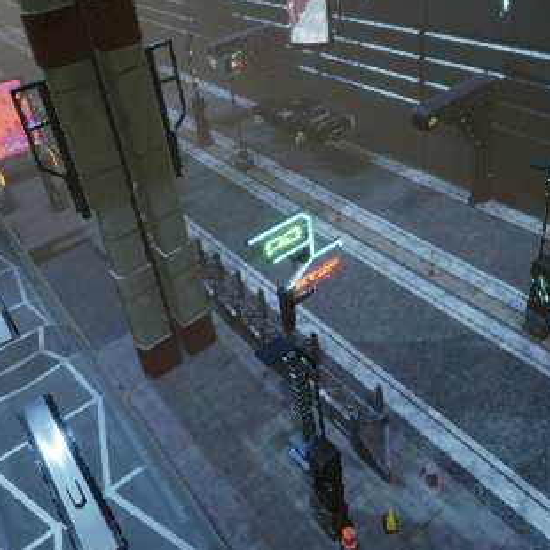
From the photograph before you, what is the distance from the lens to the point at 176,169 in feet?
46.0

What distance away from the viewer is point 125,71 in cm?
1164

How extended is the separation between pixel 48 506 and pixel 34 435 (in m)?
1.52

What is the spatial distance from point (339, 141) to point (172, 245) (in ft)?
45.2

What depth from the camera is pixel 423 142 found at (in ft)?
73.4

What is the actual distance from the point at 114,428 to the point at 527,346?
10680mm

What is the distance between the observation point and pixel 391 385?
610 inches

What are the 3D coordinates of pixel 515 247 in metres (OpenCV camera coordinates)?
(7.91, -1.06, 18.85)

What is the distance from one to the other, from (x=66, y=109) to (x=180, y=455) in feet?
28.3

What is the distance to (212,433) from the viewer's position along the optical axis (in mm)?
15141

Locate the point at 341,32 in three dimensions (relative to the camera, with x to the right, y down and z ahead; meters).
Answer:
(2.81, -10.25, 22.39)

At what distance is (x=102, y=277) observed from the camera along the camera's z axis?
2045cm

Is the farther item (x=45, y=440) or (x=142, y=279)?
(x=142, y=279)

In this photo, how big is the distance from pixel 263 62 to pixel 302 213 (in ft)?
61.4

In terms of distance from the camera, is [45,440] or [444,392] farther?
[444,392]

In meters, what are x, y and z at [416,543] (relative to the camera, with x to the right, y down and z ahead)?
(2.82, 5.16, 12.63)

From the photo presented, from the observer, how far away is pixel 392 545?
12675mm

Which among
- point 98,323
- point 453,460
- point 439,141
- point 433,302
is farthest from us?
point 439,141

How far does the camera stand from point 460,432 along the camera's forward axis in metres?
14.3

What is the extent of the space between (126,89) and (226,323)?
8314mm

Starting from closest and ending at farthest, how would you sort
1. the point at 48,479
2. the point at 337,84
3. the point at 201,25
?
the point at 48,479 → the point at 337,84 → the point at 201,25

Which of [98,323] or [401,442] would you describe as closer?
[401,442]

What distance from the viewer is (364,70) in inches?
885
